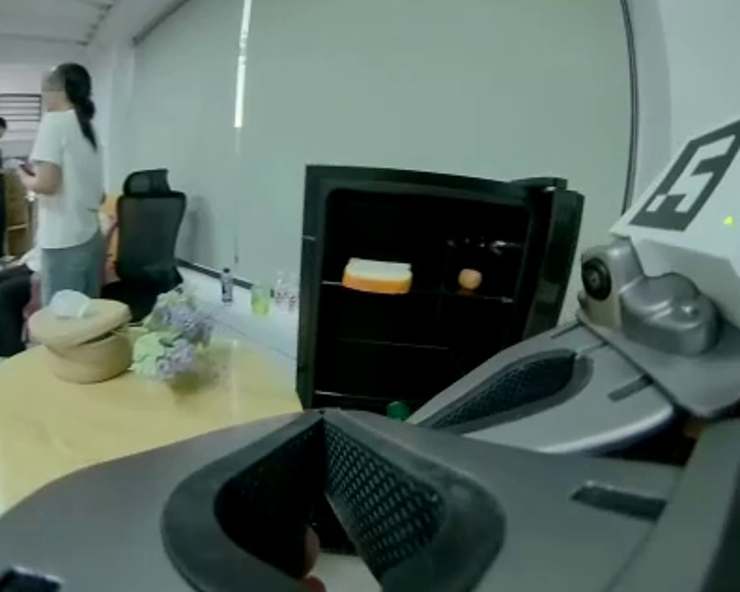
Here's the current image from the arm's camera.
Q1. Is pixel [193, 264] in front of pixel [539, 426], as seen from the camera? (Y/N)
A1. N.

Q2. Does the gap between the lens and pixel [58, 305] exceed 0.7 m? (Y/N)
A2. N.

Q3. how far pixel [185, 42] from pixel [290, 154]
[metres]
A3. 1.44

Q4. If I'm looking through this camera, how far away is pixel [266, 204], in metres?
A4. 1.37

Q5. Along the viewing direction, how far away is pixel [290, 154], in metres?
A5. 1.22

